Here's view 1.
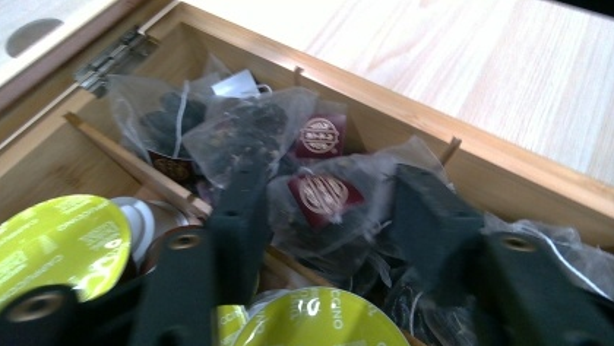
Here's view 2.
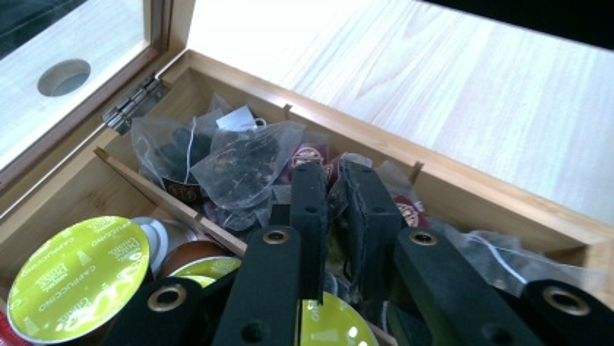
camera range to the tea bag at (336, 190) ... 10.6 cm.
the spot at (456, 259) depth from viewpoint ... 6.6 cm.
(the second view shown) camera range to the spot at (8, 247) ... 13.8 cm.
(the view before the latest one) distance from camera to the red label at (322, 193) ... 10.7 cm.
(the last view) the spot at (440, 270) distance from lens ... 6.2 cm.
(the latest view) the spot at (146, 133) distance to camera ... 15.6 cm.
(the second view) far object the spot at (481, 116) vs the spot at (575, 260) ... The spot at (481, 116).
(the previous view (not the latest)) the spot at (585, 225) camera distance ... 11.0 cm.
